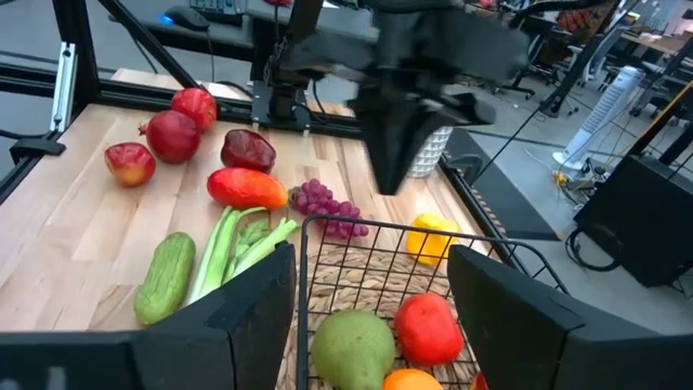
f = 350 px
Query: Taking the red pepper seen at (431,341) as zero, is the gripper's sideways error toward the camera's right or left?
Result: left
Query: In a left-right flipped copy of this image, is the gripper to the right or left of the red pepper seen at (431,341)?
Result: right
